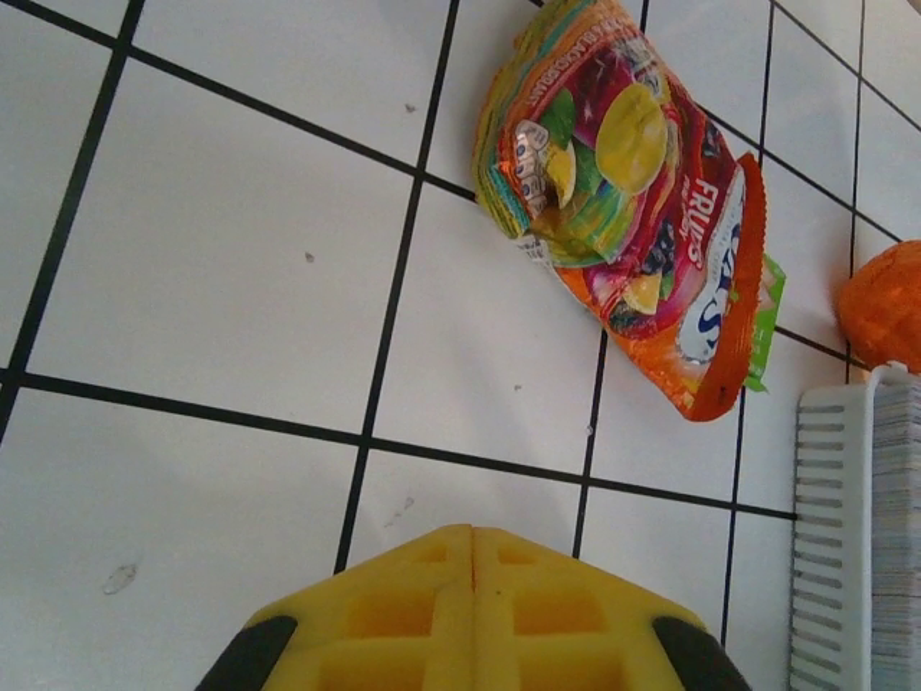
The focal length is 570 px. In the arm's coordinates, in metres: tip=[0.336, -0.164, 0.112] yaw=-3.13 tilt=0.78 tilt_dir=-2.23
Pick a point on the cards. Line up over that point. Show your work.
Cards: pixel (905, 547)
Where the gripper would land: (297, 489)
Offset right in the picture ≈ 0.264 m
Offset up in the picture ≈ -0.037 m
Picture right, in the arm's axes = (cos(yaw), sin(yaw)) = (cos(-3.13), sin(-3.13)) = (-1.000, -0.012)
Picture up, in the arm's axes = (-sin(yaw), cos(yaw)) = (0.012, -1.000)
Move = offset right × picture right + offset up × picture up = 0.264 × (-1.000, -0.012) + (-0.037) × (0.012, -1.000) = (-0.264, 0.034) m
New position = tip + move = (0.336, -0.164) + (-0.264, 0.034) = (0.072, -0.130) m
Distance to move = √((-0.264)² + 0.034²) = 0.266 m
Lined up to begin with (within 0.02 m)? 0.266 ≥ 0.02, so no
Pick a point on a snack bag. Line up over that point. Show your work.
Snack bag: pixel (633, 189)
Where the gripper would land: (297, 489)
Offset right in the picture ≈ 0.101 m
Offset up in the picture ≈ 0.103 m
Picture right, in the arm's axes = (cos(yaw), sin(yaw)) = (cos(-3.13), sin(-3.13)) = (-1.000, -0.012)
Picture up, in the arm's axes = (-sin(yaw), cos(yaw)) = (0.012, -1.000)
Move = offset right × picture right + offset up × picture up = 0.101 × (-1.000, -0.012) + 0.103 × (0.012, -1.000) = (-0.100, -0.104) m
New position = tip + move = (0.336, -0.164) + (-0.100, -0.104) = (0.236, -0.268) m
Distance to move = √((-0.100)² + (-0.104)²) = 0.144 m
Lined up to begin with (within 0.02 m)? 0.144 ≥ 0.02, so no
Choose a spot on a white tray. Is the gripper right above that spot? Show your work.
White tray: pixel (828, 547)
Where the gripper would land: (297, 489)
Offset right in the picture ≈ 0.263 m
Offset up in the picture ≈ -0.043 m
Picture right, in the arm's axes = (cos(yaw), sin(yaw)) = (cos(-3.13), sin(-3.13)) = (-1.000, -0.012)
Picture up, in the arm's axes = (-sin(yaw), cos(yaw)) = (0.012, -1.000)
Move = offset right × picture right + offset up × picture up = 0.263 × (-1.000, -0.012) + (-0.043) × (0.012, -1.000) = (-0.264, 0.040) m
New position = tip + move = (0.336, -0.164) + (-0.264, 0.040) = (0.072, -0.124) m
Distance to move = √((-0.264)² + 0.040²) = 0.267 m
Lined up (within 0.02 m)? 0.267 ≥ 0.02, so no
